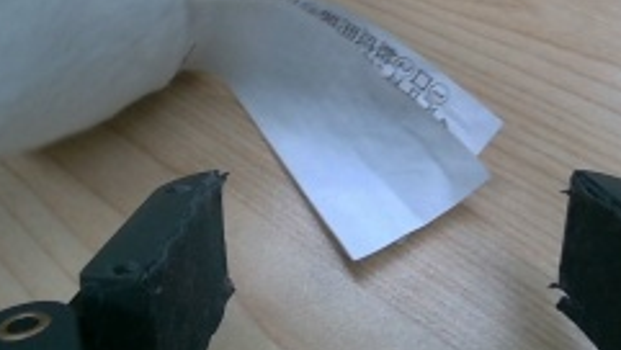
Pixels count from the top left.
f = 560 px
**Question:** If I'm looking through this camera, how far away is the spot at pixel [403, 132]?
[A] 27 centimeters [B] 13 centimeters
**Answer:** [B]

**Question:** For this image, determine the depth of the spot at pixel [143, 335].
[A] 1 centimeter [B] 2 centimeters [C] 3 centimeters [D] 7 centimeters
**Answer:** [D]

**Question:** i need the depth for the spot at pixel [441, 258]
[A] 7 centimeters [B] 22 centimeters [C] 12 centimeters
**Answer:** [C]

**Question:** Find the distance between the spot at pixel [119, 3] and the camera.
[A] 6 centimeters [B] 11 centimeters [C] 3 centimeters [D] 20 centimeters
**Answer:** [B]

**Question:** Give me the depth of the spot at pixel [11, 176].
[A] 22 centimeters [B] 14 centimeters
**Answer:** [B]

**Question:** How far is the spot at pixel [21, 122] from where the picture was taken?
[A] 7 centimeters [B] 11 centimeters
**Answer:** [B]

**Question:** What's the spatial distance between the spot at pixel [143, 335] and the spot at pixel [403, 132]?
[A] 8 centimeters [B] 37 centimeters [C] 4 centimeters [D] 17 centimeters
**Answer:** [A]

